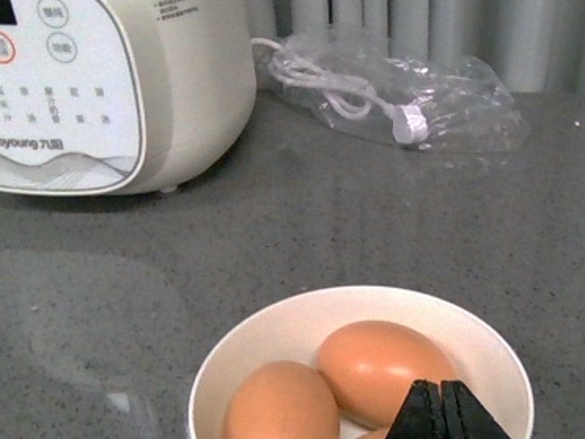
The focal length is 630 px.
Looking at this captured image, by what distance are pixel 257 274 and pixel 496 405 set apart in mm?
178

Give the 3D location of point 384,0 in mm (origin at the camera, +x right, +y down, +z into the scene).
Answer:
(92, -215, 624)

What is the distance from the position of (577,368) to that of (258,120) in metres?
0.394

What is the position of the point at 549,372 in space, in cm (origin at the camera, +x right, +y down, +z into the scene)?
(11.9, 7.1, 27.6)

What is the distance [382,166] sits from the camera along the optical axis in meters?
0.490

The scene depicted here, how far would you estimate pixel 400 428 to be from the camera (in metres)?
0.082

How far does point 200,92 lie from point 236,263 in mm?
119

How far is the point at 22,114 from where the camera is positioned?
397mm

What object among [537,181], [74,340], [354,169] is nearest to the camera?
[74,340]

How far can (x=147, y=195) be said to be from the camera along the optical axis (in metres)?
0.467

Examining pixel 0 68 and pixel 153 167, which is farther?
pixel 153 167

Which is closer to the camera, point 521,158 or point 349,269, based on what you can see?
point 349,269

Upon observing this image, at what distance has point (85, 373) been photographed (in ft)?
0.998

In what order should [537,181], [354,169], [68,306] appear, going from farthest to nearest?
[354,169] → [537,181] → [68,306]

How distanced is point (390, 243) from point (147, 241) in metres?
0.154

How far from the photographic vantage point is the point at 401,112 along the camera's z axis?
0.511 m

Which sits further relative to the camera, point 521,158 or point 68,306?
point 521,158

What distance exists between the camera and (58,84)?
0.384 meters

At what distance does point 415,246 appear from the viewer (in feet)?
1.253

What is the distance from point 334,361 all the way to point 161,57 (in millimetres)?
234

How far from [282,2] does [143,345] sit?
1.461ft

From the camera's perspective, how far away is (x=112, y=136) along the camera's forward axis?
15.64 inches

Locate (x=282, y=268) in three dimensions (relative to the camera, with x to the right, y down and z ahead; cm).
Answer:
(-0.5, 2.9, 37.1)
